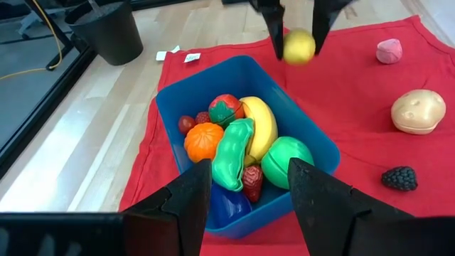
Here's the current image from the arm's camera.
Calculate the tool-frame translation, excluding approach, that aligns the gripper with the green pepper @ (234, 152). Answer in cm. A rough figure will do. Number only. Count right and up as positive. -1, -4
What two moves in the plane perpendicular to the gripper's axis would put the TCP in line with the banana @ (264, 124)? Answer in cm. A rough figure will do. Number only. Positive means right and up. 3, -3
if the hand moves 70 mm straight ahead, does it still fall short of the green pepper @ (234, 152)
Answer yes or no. yes
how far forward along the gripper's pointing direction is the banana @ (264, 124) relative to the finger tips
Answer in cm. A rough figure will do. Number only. 15
